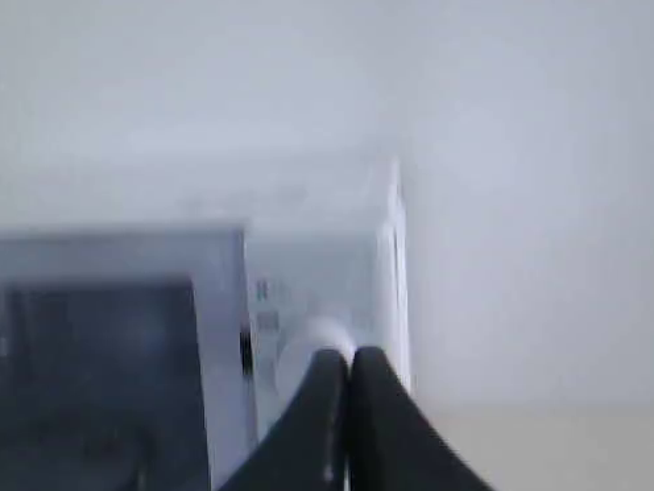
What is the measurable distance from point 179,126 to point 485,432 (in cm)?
37.7

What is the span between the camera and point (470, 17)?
490 millimetres

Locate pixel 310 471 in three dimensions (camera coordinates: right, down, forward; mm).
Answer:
(-2, 26, 78)

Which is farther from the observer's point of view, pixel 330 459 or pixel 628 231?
pixel 628 231

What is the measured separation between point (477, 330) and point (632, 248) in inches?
5.63

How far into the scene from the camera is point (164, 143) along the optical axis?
1.798 feet

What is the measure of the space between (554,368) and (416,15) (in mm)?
319

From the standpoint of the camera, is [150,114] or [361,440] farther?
[150,114]

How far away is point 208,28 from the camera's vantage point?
51.7cm

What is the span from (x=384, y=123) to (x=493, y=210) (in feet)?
0.379

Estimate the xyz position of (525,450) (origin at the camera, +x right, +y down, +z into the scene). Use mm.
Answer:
(168, 174, 555)

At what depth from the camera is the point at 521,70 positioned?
0.497 metres

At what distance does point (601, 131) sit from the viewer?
1.647 feet

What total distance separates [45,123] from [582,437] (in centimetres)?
53.1

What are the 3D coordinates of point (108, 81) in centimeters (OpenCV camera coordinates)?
(-17.9, -13.5, 54.0)

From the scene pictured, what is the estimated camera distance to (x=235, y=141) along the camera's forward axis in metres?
0.539

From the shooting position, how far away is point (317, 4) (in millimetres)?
502

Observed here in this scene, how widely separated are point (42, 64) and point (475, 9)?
352 millimetres

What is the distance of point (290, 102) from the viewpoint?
1.725 feet

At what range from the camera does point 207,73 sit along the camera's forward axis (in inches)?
20.77
